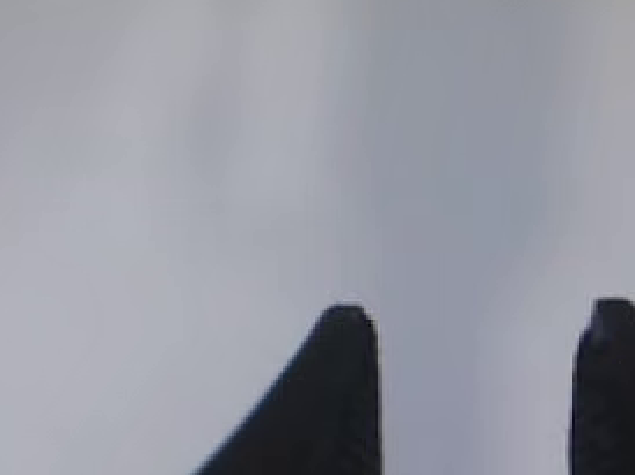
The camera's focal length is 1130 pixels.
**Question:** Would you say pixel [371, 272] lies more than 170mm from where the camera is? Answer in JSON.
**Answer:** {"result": true}

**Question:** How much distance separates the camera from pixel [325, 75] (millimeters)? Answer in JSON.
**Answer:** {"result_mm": 395}

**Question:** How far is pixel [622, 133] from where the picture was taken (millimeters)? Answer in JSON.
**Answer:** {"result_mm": 373}

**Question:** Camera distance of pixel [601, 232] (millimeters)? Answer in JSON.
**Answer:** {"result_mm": 375}

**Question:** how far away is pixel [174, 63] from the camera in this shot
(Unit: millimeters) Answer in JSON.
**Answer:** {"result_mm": 407}

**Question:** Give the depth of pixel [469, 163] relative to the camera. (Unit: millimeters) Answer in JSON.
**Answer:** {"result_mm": 385}

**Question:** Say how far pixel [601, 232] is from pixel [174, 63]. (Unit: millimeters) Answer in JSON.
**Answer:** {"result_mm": 160}

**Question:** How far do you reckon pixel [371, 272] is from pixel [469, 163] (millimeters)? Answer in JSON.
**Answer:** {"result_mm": 50}

